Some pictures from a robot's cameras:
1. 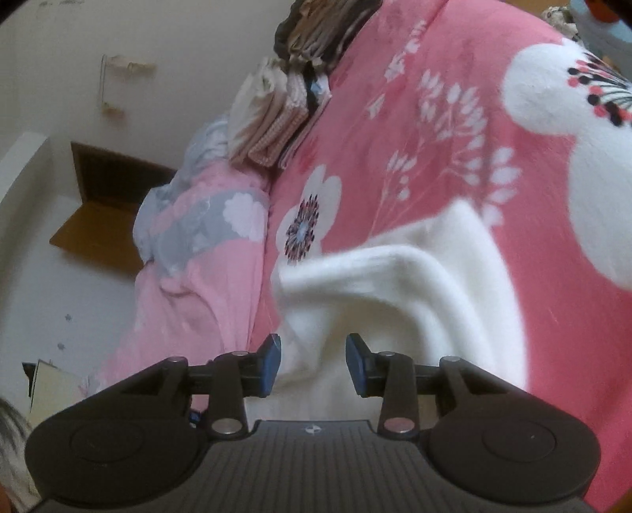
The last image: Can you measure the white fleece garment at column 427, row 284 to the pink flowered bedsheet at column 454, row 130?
145 mm
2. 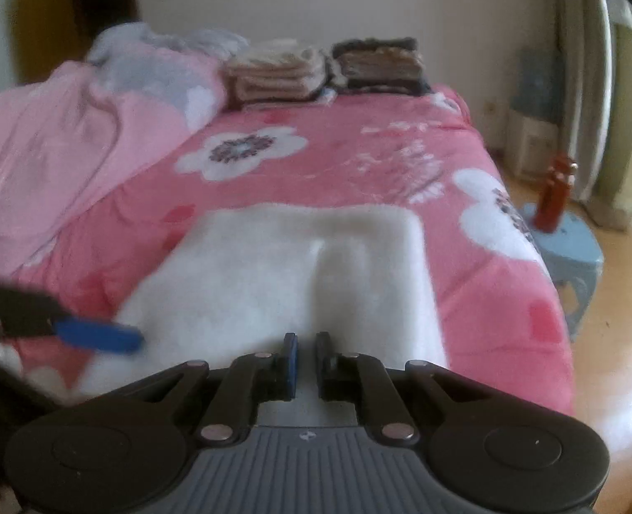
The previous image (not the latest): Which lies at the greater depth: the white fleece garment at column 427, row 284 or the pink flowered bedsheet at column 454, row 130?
the pink flowered bedsheet
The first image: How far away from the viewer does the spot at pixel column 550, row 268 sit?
113 mm
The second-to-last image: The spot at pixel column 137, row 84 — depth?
1306 mm
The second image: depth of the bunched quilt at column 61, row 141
439 mm
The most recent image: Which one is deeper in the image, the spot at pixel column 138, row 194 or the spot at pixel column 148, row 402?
the spot at pixel column 138, row 194
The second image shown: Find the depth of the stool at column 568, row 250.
585 mm
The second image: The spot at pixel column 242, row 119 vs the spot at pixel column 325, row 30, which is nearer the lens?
the spot at pixel column 242, row 119
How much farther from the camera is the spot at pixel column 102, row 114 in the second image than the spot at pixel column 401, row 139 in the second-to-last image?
229 mm
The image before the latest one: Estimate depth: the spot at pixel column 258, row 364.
94 mm
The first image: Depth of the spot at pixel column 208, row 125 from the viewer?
818 mm
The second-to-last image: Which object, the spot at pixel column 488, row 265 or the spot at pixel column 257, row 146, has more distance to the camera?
the spot at pixel column 257, row 146
